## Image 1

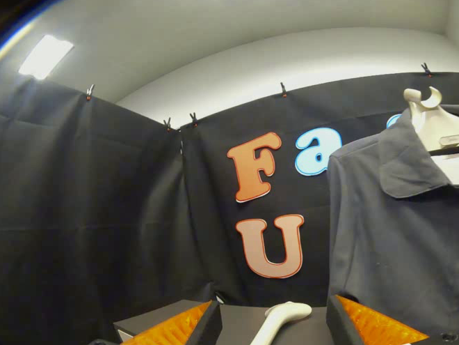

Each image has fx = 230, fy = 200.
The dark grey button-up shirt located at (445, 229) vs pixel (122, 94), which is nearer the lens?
The dark grey button-up shirt located at (445, 229).
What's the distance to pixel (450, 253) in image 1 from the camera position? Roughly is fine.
Around 17 cm.
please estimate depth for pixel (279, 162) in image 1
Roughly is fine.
Around 107 cm.
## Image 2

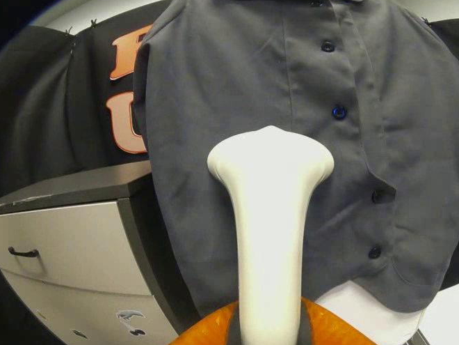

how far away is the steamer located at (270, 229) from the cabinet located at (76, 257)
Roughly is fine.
Around 29 cm.
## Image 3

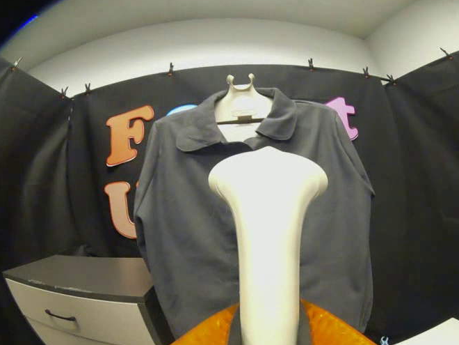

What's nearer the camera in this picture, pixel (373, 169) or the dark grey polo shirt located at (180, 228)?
The dark grey polo shirt located at (180, 228).
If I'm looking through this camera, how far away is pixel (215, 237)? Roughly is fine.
Around 38 cm.
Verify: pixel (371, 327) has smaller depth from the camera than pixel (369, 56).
Yes.
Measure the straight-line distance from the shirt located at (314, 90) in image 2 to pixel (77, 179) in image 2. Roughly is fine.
Around 40 cm.
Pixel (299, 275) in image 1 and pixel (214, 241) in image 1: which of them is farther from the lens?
Pixel (214, 241) in image 1.
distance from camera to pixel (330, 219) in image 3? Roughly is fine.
Around 37 cm.
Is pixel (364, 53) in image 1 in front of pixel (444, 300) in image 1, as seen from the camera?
No.
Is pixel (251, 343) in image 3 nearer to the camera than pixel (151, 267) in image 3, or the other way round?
Pixel (251, 343) in image 3.
